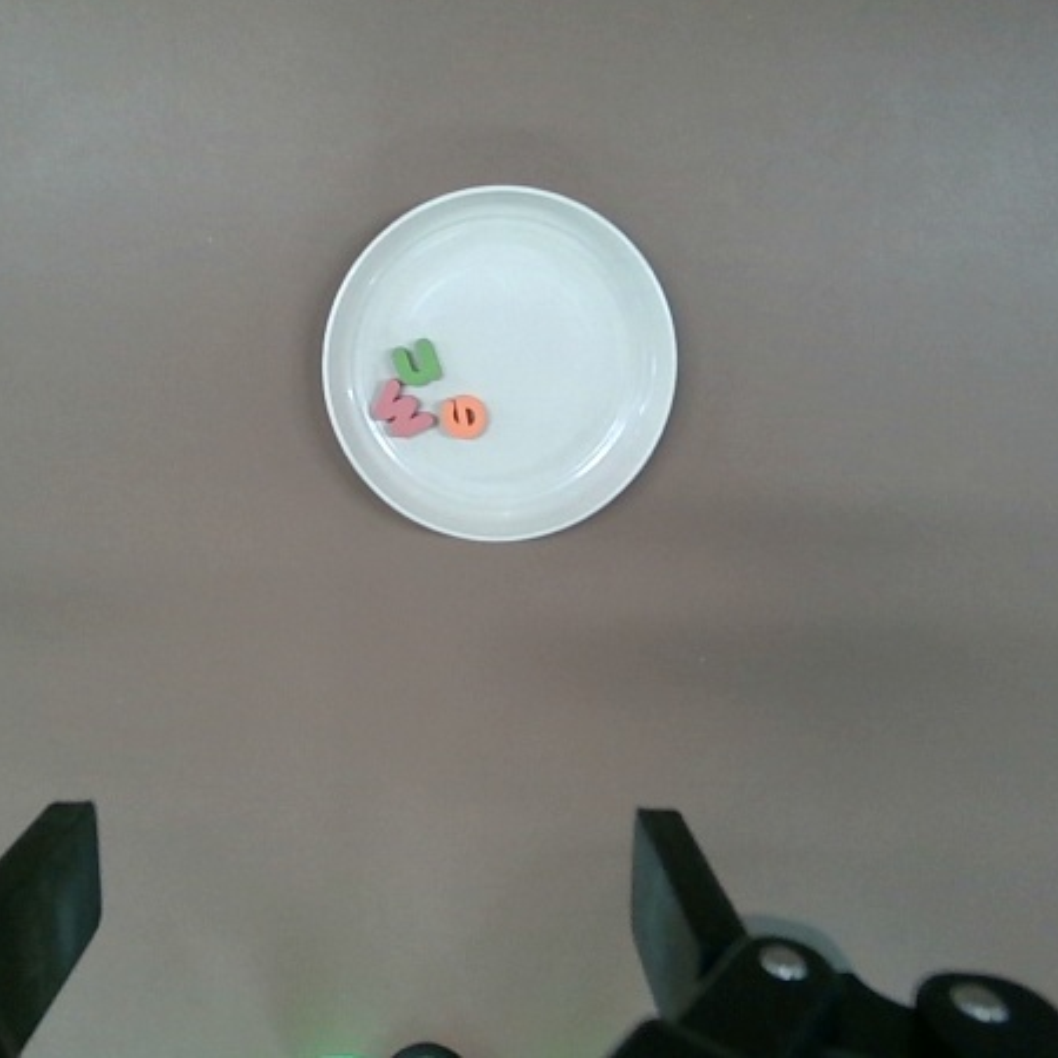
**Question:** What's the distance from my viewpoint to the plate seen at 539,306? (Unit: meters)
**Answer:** about 0.521 m

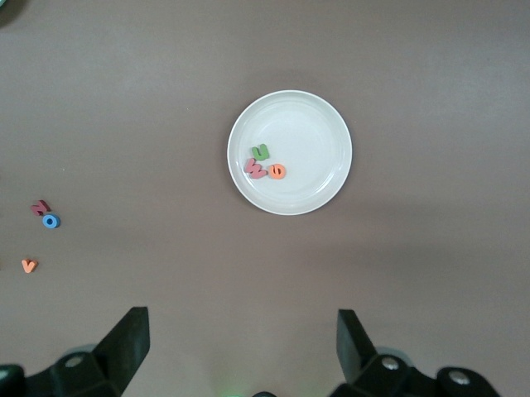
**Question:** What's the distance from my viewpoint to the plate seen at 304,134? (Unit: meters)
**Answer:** about 0.521 m

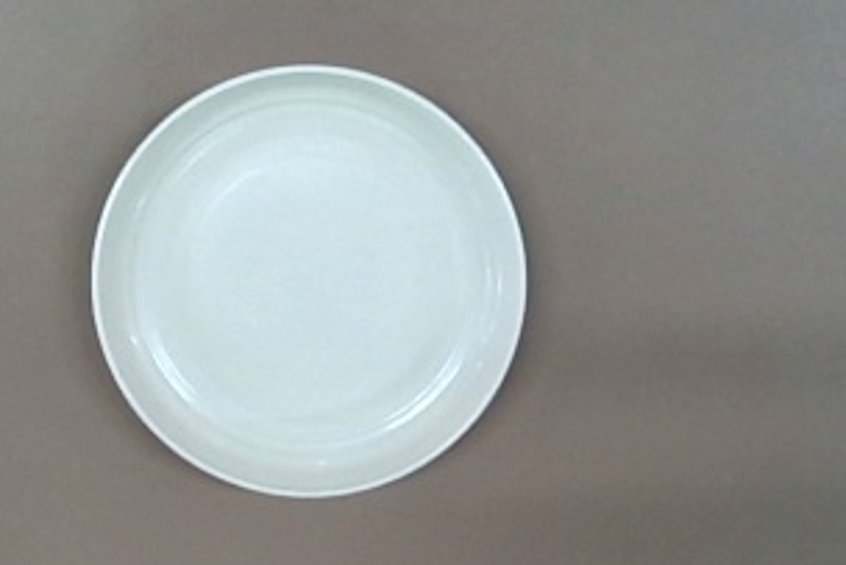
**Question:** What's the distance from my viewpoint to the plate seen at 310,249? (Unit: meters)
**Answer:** about 0.508 m

